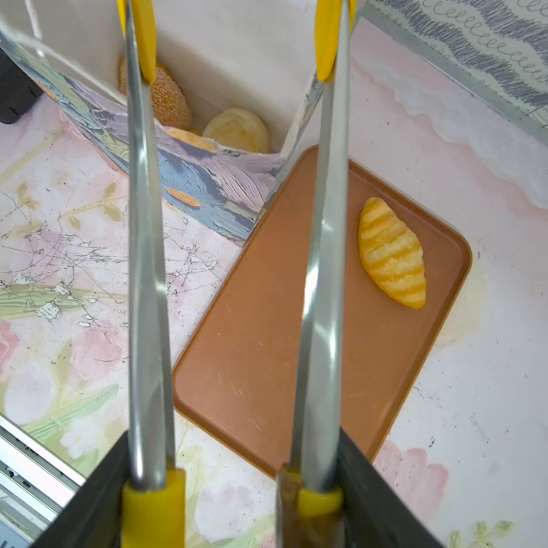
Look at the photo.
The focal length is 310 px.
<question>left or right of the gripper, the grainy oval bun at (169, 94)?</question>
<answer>Left</answer>
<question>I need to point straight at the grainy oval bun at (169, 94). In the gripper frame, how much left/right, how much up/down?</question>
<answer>Left: 6.9 centimetres, up: 9.7 centimetres</answer>
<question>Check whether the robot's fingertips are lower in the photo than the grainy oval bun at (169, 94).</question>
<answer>Yes</answer>
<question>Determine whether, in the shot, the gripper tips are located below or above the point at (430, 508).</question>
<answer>Above</answer>
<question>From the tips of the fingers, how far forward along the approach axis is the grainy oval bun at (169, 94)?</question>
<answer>32.4 centimetres</answer>
